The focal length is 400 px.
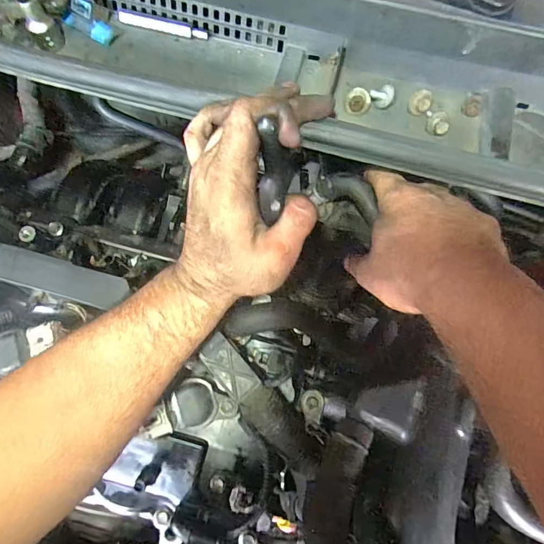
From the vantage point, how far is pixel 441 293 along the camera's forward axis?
212mm

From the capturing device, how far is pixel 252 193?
0.23 metres

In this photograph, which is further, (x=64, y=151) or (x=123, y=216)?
(x=64, y=151)

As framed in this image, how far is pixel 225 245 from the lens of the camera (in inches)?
9.08

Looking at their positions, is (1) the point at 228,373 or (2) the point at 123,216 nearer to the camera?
(1) the point at 228,373

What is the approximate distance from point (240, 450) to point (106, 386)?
6.58 inches

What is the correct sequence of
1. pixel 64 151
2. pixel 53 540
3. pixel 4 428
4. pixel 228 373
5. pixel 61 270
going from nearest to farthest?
pixel 4 428 → pixel 228 373 → pixel 61 270 → pixel 53 540 → pixel 64 151

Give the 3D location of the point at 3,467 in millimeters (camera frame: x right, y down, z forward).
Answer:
(-146, 107, 217)

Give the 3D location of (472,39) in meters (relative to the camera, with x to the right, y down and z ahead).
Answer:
(0.136, -0.158, 0.275)

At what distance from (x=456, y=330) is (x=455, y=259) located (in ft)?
0.13

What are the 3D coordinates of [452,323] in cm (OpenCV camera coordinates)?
(9.0, 2.6, 20.4)

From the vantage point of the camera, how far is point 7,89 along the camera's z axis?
2.033 ft

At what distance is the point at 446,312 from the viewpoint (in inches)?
8.17

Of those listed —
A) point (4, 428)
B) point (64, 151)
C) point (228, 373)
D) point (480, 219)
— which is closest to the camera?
point (4, 428)

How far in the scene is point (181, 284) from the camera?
255 millimetres

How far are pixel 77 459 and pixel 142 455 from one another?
4.76 inches

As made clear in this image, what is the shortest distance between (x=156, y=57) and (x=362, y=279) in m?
0.24

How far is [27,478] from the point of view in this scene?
21.9cm

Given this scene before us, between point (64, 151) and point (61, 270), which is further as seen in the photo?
point (64, 151)

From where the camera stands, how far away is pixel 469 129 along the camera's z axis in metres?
0.30

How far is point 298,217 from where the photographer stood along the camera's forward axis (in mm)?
226

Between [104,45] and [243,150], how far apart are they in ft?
0.62

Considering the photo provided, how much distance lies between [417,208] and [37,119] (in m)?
0.60
